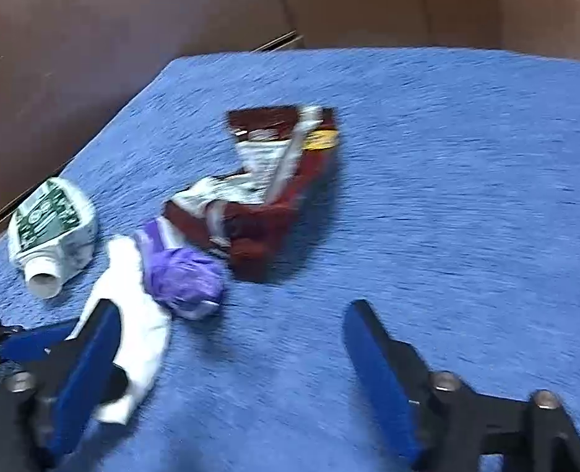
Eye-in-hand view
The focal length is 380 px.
(1) Say which is more distant from the camera: the point at (356, 148) or the point at (231, 371). Answer in a sentence.
Solution: The point at (356, 148) is the farther one.
(2) does the point at (284, 392) exceed 30 centimeters in distance from the camera
Solution: Nope.
(3) The point at (96, 429) vs the point at (428, 76): is the first one farther from the camera?
Solution: Nope.
(4) Depth comparison between the point at (341, 471) and the point at (147, 397): which is farther? Tell me briefly.
Solution: Farther: the point at (147, 397)
(5) Using depth, how far is the point at (147, 397) from the point at (356, 148)? Answer in a sentence.
Solution: They're about 19.0 centimeters apart.
(6) Q: distance between the point at (284, 392) and the point at (96, 429)? Answer in a sentence.
Solution: I get 9.8 centimeters.
